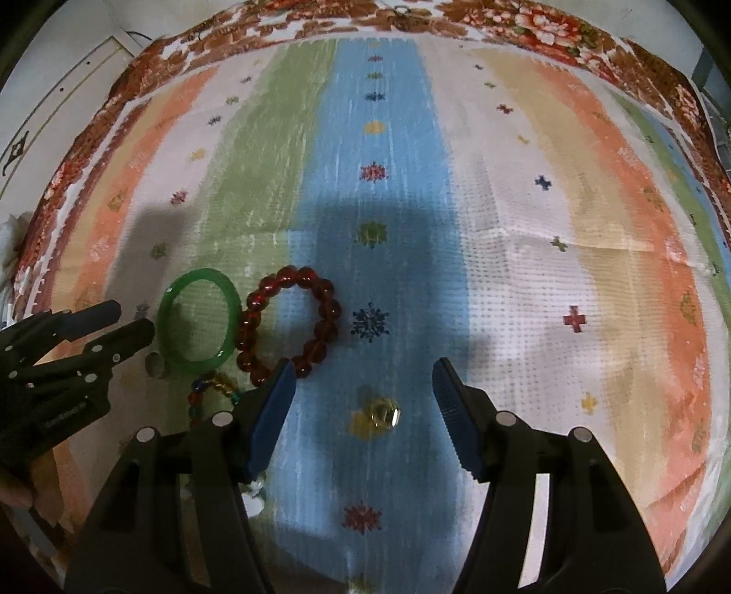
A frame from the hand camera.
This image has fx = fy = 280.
As far as I can tell, the spot at pixel (223, 78) is 31cm from the camera.
The spot at pixel (431, 142) appears at a camera distance of 21cm.
The distance between the camera and the spot at pixel (350, 121) comes out to 23cm.
The Euclidean distance from the spot at pixel (350, 121) to the spot at pixel (301, 457) measures 27cm.
Out of the spot at pixel (572, 331) and the spot at pixel (374, 119), closest to the camera is the spot at pixel (572, 331).
